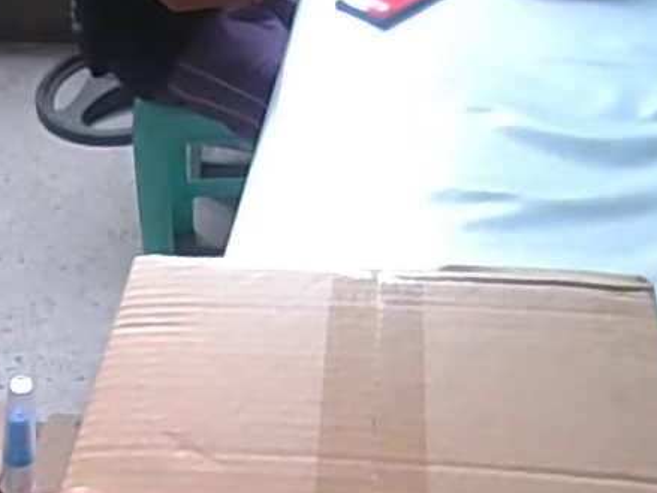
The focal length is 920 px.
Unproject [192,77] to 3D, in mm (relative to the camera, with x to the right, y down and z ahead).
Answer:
(-241, -294, 1616)

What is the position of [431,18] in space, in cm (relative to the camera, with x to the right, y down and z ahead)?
(15.1, -33.8, 141.2)

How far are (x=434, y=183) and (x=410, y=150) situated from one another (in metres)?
0.069

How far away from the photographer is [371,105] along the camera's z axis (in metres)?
1.255

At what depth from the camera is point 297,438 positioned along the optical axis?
0.409 m

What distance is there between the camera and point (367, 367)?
44.0 centimetres

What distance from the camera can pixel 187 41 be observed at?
1.589 meters

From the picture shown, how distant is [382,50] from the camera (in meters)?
1.355

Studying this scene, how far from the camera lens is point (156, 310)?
0.477 m

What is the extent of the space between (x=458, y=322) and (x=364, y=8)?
1.028 metres

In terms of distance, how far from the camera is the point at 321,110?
1.228 metres

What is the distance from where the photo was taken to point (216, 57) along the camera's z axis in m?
1.575

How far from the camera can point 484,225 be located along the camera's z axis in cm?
106.1

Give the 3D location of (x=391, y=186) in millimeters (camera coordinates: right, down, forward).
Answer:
(74, -71, 1129)

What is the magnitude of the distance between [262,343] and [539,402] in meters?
0.134

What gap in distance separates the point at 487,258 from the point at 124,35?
896 millimetres
